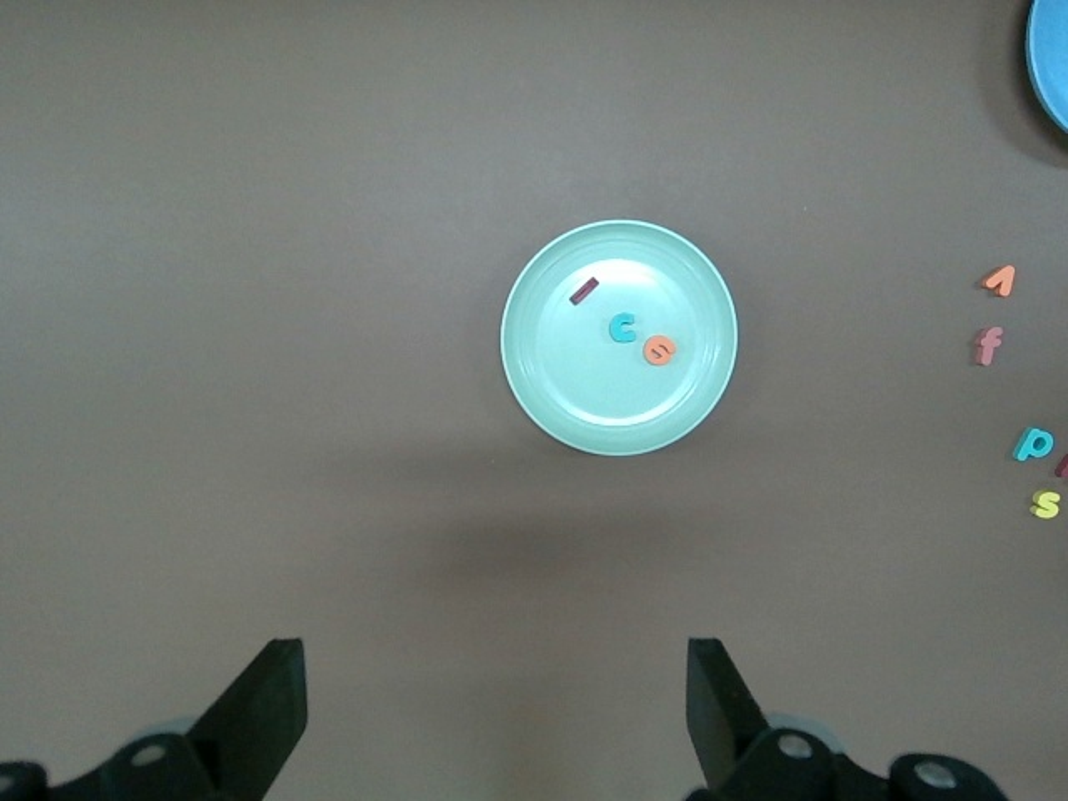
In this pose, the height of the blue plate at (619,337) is 2.1 cm.
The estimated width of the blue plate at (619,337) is 19.6 cm.
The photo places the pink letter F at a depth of 55.3 cm.
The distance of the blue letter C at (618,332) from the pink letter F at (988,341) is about 32.1 cm.
